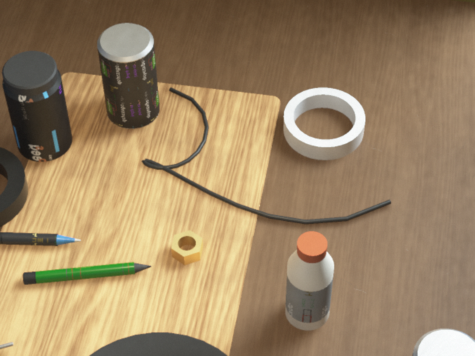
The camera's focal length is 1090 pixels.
Operator: Work out how far the marker @ [35, 239] is from the camera's viewpoint. Answer in feet. Format: JSON
Robot: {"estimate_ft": 4.0}
Operator: So how far away from us is the nut @ [185, 240] in this picture, in feet? Format: JSON
Robot: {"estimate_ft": 4.0}
Operator: What is the depth value of pixel [35, 70], in feet? Format: JSON
Robot: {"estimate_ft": 4.0}
Operator: Tell me how far it is between the nut @ [185, 240] and the marker @ [35, 239]. Answer in feet. Format: JSON
Robot: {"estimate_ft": 0.6}
